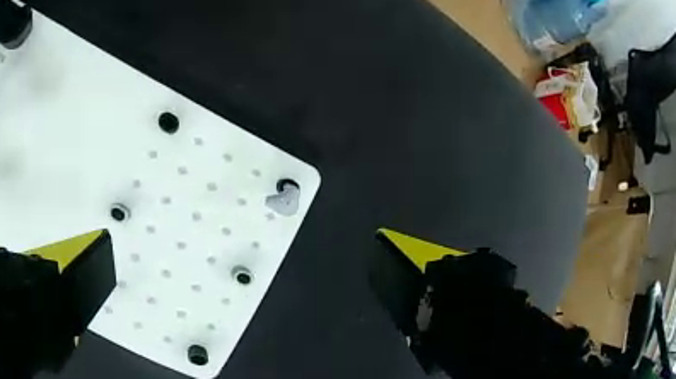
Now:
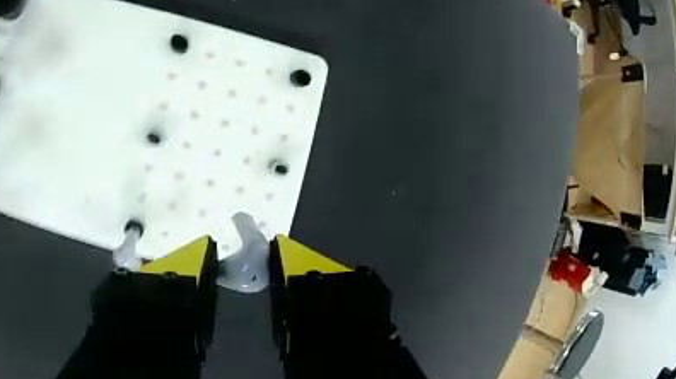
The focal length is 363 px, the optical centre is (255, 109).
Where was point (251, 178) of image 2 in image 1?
[211, 279]
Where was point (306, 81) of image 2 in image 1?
[293, 191]
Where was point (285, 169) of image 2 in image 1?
[249, 279]
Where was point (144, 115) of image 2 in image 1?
[114, 186]
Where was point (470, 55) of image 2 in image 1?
[477, 187]
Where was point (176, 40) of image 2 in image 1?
[167, 118]
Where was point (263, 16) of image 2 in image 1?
[264, 112]
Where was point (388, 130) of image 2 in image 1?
[371, 256]
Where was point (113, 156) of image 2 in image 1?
[74, 218]
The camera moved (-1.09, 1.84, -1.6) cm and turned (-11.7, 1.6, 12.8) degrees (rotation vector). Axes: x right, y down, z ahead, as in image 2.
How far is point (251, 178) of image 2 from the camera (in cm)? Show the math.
Match in image 1: (211, 279)
Lens distortion: too large to triangulate
Depth ≈ 22.9 cm
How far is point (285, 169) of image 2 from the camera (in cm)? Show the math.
Match in image 1: (249, 279)
Lens distortion: too large to triangulate
Depth ≈ 22.4 cm
